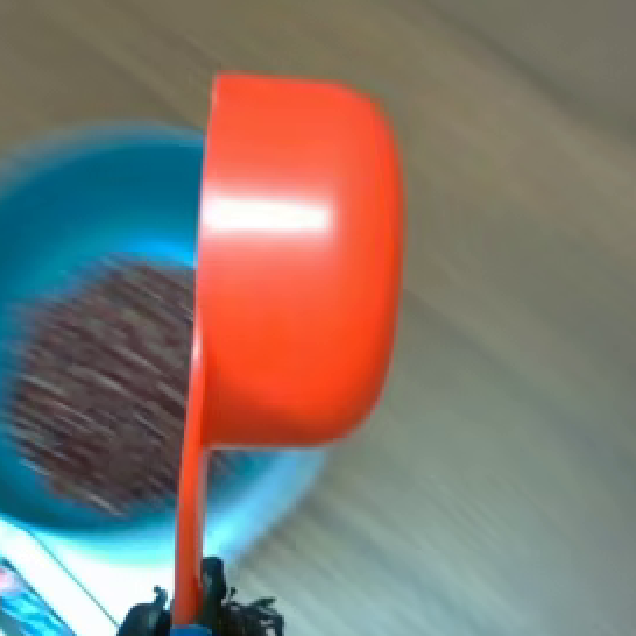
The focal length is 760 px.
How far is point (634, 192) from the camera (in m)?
0.399
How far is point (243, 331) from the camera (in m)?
0.105
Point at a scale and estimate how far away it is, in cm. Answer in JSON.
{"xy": [17, 595], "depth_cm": 32.6}
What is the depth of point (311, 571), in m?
0.337
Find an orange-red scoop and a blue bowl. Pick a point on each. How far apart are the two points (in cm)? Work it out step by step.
Orange-red scoop: pixel (301, 175), depth ≈ 10.6 cm
Blue bowl: pixel (89, 201), depth ≈ 33.3 cm
Offset in the image plane ≈ 8.2 cm
Depth offset = 33.3 − 10.6 = 22.7 cm
Total distance = √(offset in the image plane² + depth offset²) = √(8.2² + 22.7²) = 24.1 cm
